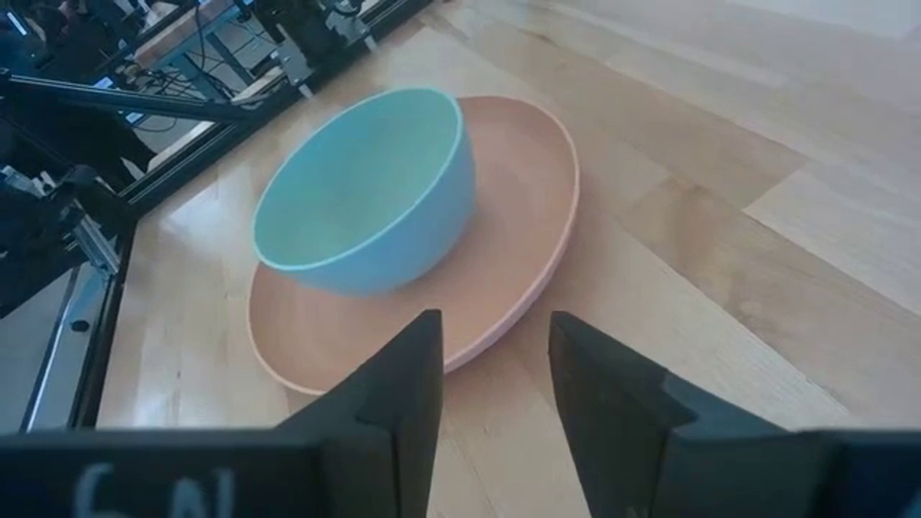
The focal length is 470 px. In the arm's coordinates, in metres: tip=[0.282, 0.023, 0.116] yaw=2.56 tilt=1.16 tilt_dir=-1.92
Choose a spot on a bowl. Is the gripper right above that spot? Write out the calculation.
Bowl: at (366, 203)
Going straight down, the gripper lands at: (630, 490)
Gap right in the image ≈ -0.133 m
Gap up in the image ≈ 0.204 m
Image right, in the arm's axes = (cos(yaw), sin(yaw)) = (cos(2.56), sin(2.56)) = (-0.836, 0.549)
Image up, in the arm's axes = (-sin(yaw), cos(yaw)) = (-0.549, -0.836)
Move = gap right × image right + gap up × image up = -0.133 × (-0.836, 0.549) + 0.204 × (-0.549, -0.836) = (-0.001, -0.244) m
Goal = tip + move = (0.282, 0.023) + (-0.001, -0.244) = (0.281, -0.221) m
Distance to move = √((-0.001)² + (-0.244)²) = 0.244 m
Lined up (within 0.02 m)? 0.244 ≥ 0.02, so no
